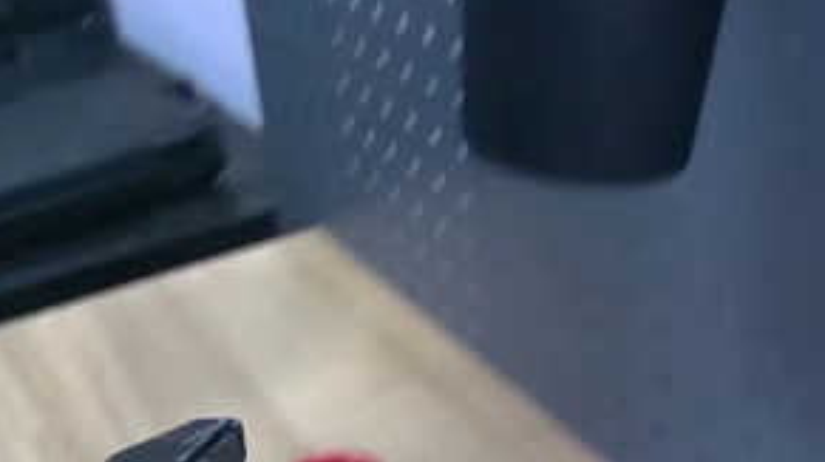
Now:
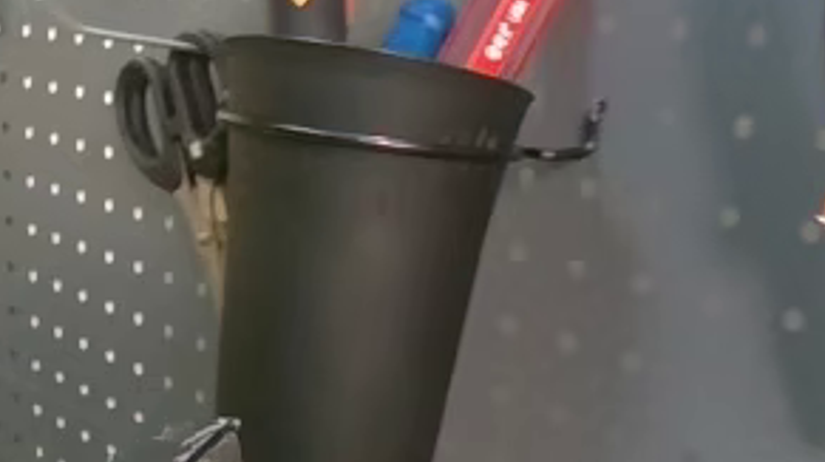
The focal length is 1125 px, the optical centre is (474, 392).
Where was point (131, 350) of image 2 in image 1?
[421, 12]
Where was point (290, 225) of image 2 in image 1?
out of view
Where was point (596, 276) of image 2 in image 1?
out of view
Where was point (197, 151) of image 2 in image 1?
out of view
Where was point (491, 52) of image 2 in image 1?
out of view
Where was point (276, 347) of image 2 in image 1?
out of view
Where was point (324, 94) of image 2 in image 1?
out of view
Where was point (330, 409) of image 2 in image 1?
[576, 65]
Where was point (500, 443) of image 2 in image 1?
[793, 101]
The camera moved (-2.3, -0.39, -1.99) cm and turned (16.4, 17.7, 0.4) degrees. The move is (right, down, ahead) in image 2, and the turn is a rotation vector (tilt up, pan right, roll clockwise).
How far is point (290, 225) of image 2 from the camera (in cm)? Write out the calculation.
Match in image 1: out of view, so can't triangulate
Estimated depth ≈ 28.2 cm
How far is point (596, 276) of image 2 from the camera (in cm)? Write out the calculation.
Match in image 1: out of view, so can't triangulate
Estimated depth ≈ 34.9 cm
